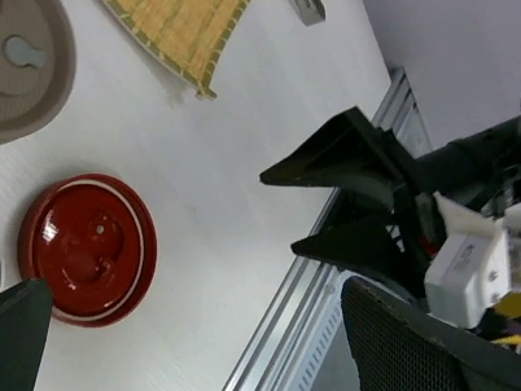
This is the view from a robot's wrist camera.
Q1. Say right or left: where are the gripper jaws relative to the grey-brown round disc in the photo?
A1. right

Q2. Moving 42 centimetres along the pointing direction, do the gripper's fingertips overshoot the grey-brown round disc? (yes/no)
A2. yes

